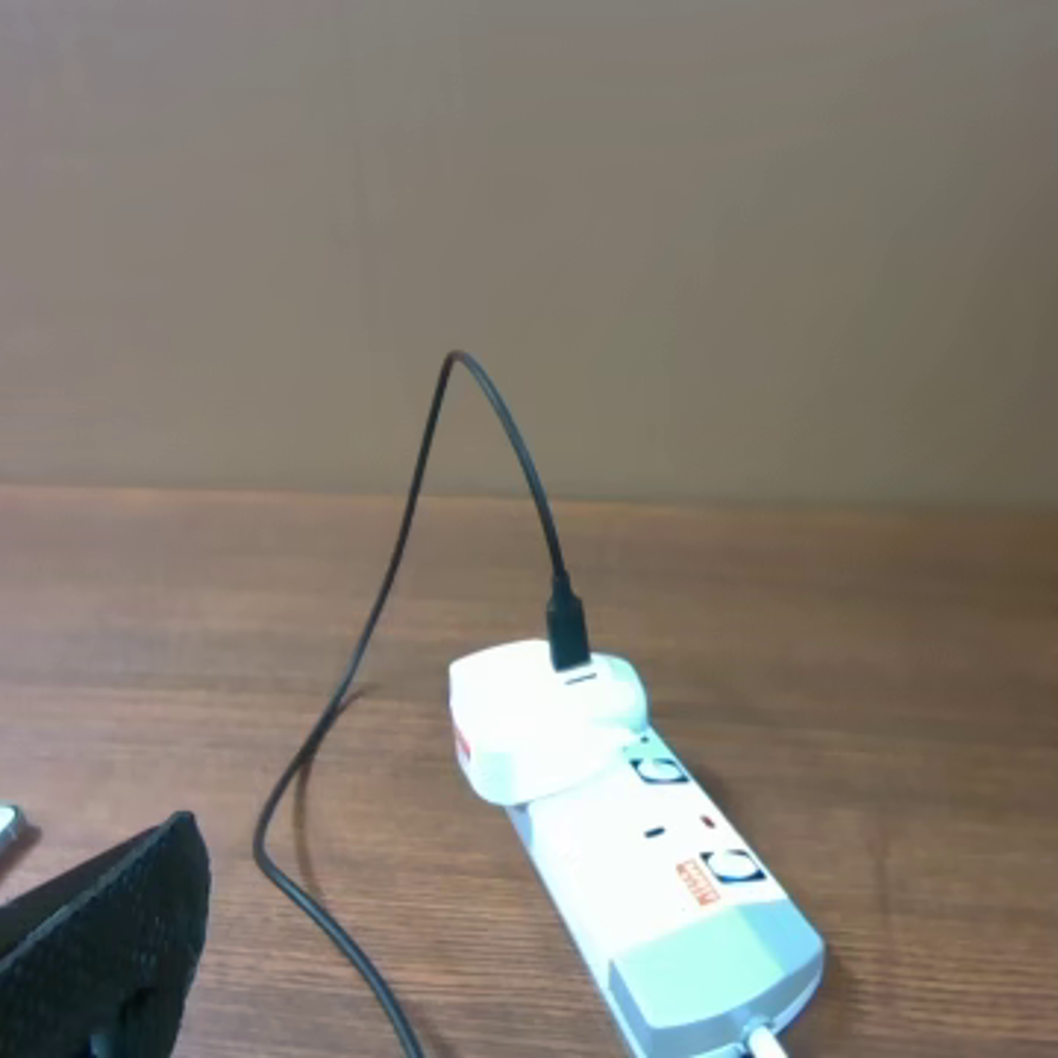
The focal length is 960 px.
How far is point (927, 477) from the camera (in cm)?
62.8
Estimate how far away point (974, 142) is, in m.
0.54
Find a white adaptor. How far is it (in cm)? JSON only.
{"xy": [697, 941], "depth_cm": 28.5}
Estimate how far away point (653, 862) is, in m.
0.31
